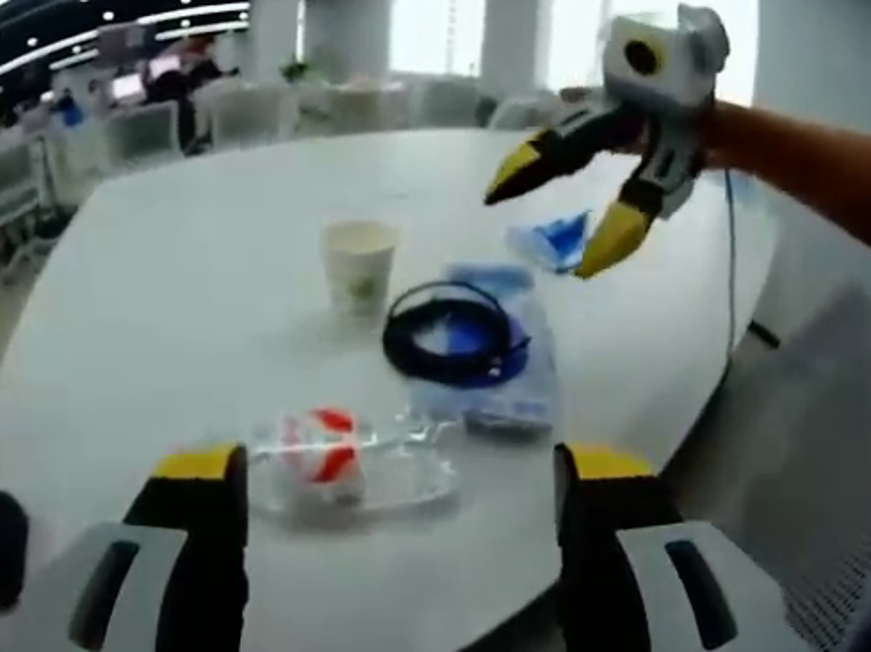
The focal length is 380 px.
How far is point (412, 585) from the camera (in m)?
0.164
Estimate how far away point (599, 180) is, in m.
0.905
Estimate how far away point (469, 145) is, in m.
1.120
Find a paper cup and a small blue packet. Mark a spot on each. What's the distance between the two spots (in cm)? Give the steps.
Paper cup: pixel (358, 262), depth ≈ 32.0 cm
Small blue packet: pixel (558, 239), depth ≈ 49.9 cm
Gap in the image plane ≈ 26.4 cm
Depth gap = 49.9 - 32.0 = 17.9 cm
Total distance = √(gap in the image plane² + depth gap²) = √(26.4² + 17.9²) = 31.9 cm
